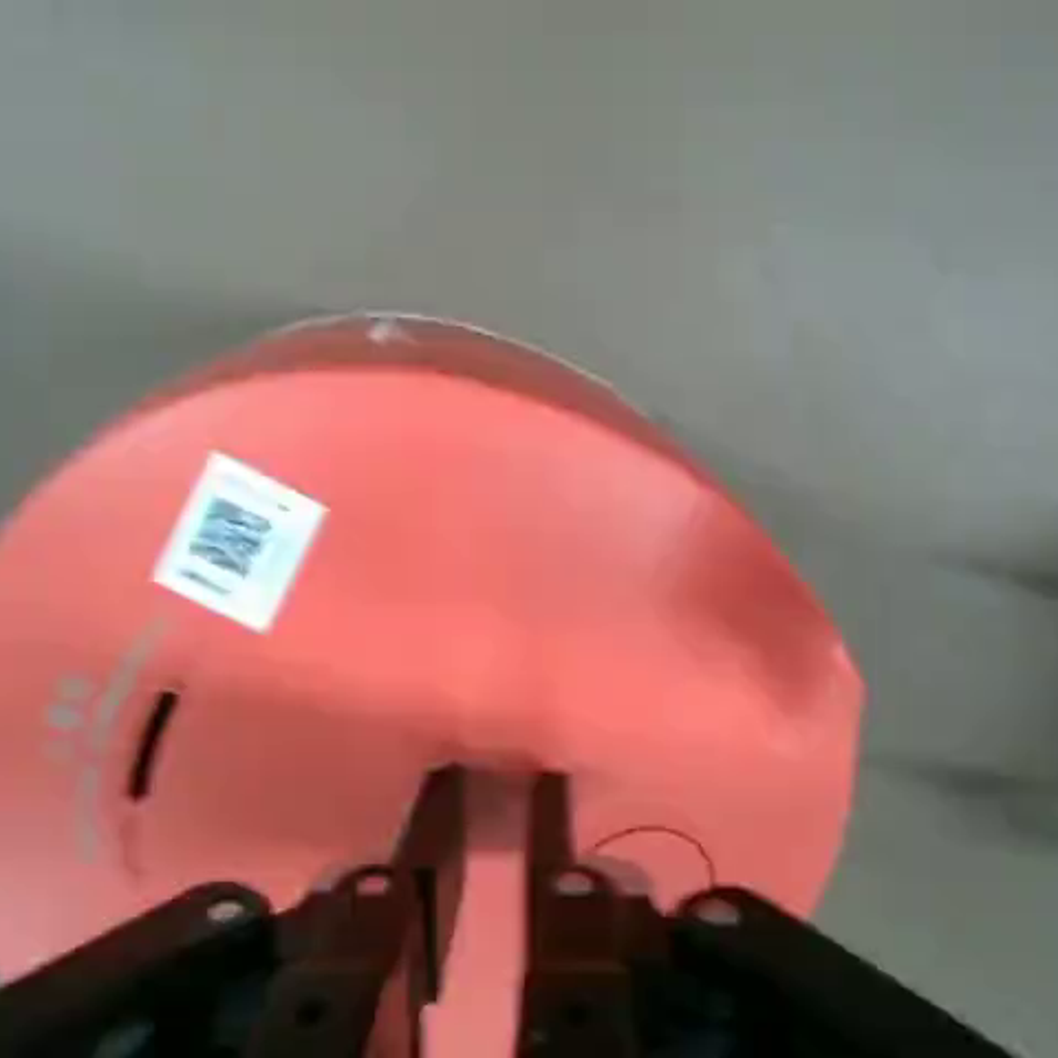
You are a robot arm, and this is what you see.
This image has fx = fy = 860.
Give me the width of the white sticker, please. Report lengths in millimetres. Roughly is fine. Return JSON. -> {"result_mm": 22}
